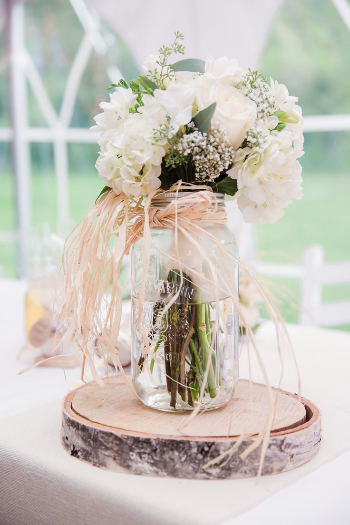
### What's the straight distance from the birch wood slice at pixel (191, 445) over to the baby's breath sprig at pixel (206, 151) (inches)? Digits only.
9.2

### Can you measure the white flower bouquet at pixel (184, 227) to the glass jar at pixel (186, 317) (inches)? Digits only.
3.0

### I'm wondering how far the spot at pixel (185, 202) is from the spot at pixel (276, 89). [inches] Digits only.
5.0

### Need depth of the birch wood slice at pixel (191, 445) from the camera. [inches] Digits only.
26.2

### What is the depth value of the baby's breath sprig at pixel (206, 151) (inches)? Digits only.
27.2

### How far does the spot at pixel (276, 89) lie from the point of view of this shot (inches)? Digits only.
28.7

